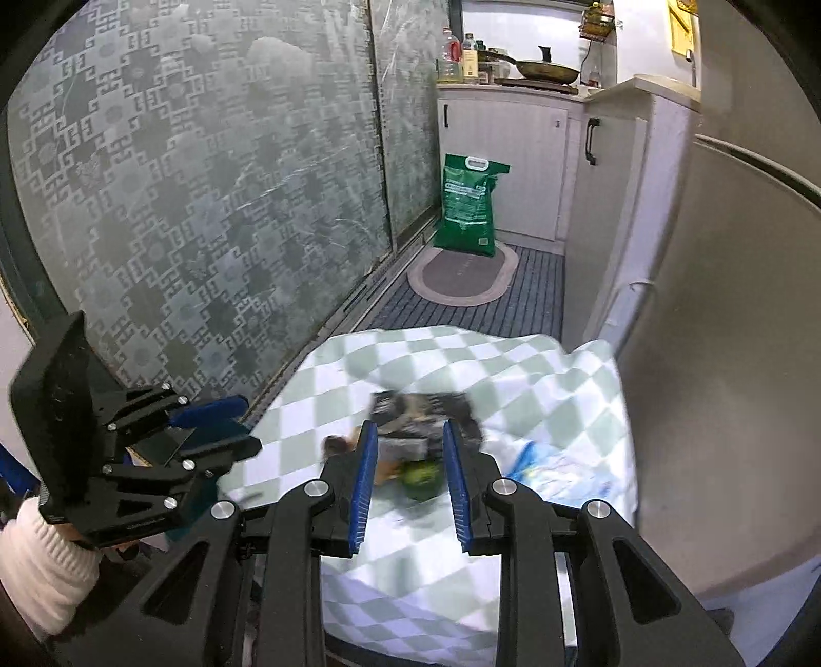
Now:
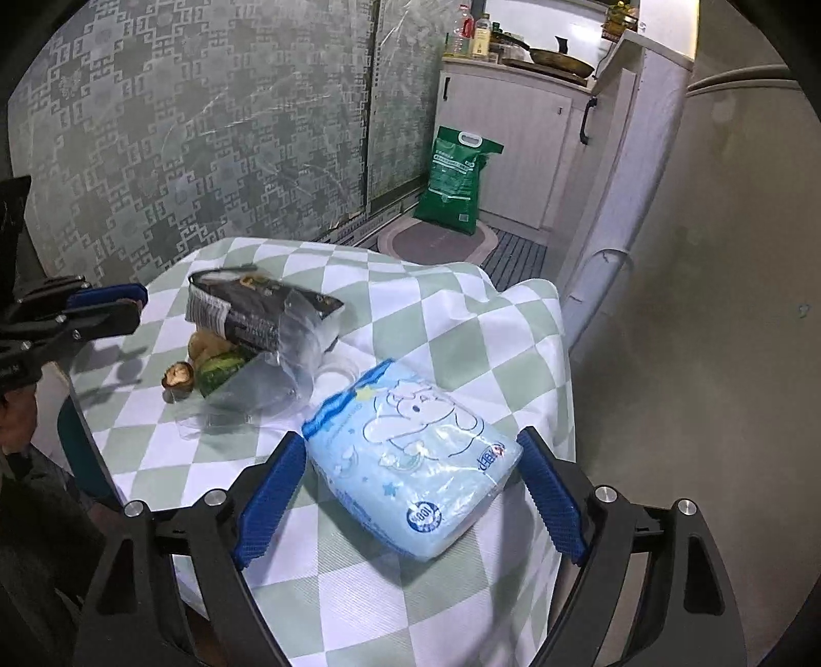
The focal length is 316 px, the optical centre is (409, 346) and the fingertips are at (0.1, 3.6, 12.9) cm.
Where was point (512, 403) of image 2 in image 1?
[602, 451]
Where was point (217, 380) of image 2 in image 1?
[429, 486]
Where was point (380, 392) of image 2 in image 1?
[539, 468]
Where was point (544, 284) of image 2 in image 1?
[601, 347]
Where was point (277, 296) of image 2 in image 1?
[452, 420]
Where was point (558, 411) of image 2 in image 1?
[628, 449]
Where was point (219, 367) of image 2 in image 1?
[425, 476]
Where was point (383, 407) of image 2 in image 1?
[543, 479]
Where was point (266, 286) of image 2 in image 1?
[440, 409]
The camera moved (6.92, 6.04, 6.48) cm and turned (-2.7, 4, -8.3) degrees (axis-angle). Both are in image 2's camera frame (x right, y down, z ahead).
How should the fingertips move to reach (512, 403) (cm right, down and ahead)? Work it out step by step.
In image 1: (602, 451)
Lens distortion: too large to triangulate
Depth ≈ 13.9 cm
Right of the camera ≈ 4.8 cm
Down from the camera ≈ 2.6 cm
Offset = (right, down, depth) − fingertips = (4.8, 2.6, 13.9) − (0.1, 3.6, 12.9) = (4.7, -1.0, 1.0) cm
Would closing now pinch that exact spot? maybe
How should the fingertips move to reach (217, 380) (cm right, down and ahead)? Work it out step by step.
In image 1: (429, 486)
Lens distortion: too large to triangulate
Depth ≈ 11.7 cm
Right of the camera ≈ -8.2 cm
Down from the camera ≈ 1.5 cm
Offset = (right, down, depth) − fingertips = (-8.2, 1.5, 11.7) − (0.1, 3.6, 12.9) = (-8.3, -2.1, -1.2) cm
Would closing now pinch that exact spot? no
